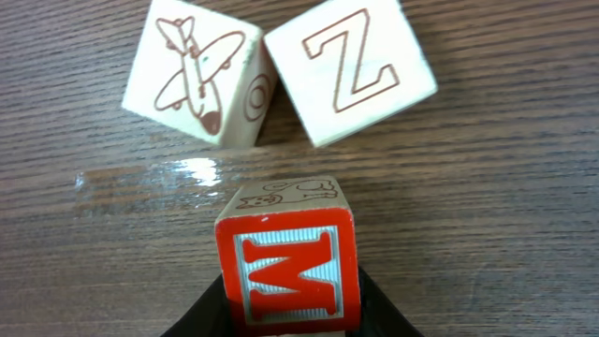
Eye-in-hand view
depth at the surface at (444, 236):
9.6 cm
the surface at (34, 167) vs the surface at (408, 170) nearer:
The surface at (408, 170)
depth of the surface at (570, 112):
8.8 cm
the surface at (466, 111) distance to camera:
9.2 cm
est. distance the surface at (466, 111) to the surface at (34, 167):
15.7 cm
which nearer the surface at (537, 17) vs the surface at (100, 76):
The surface at (537, 17)
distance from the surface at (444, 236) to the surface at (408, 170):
2.4 cm
